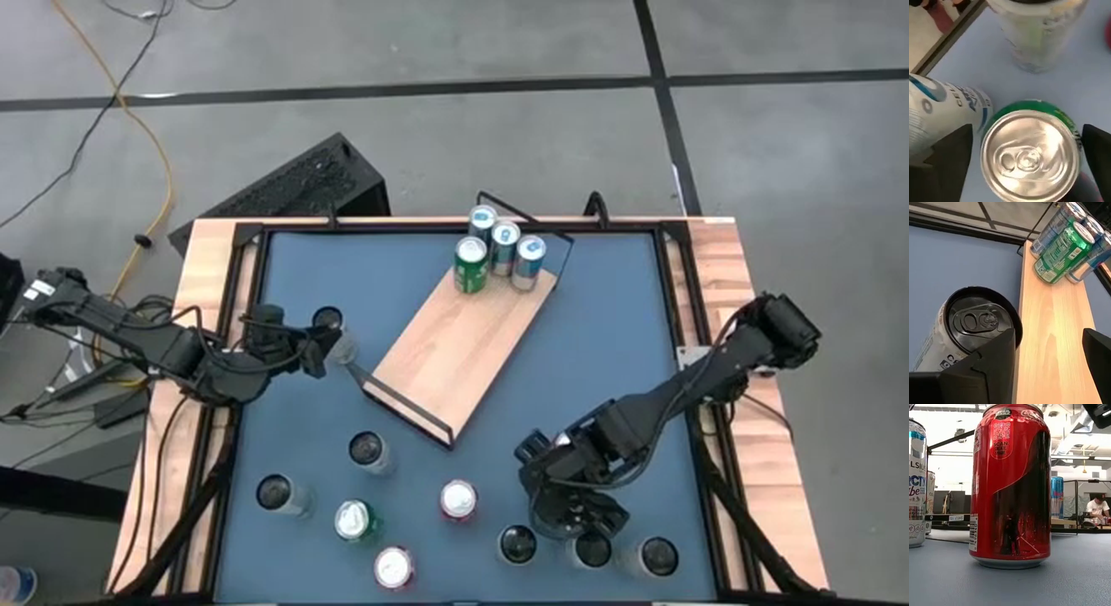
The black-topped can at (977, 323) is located 4.5 centimeters from the end effector's fingertips.
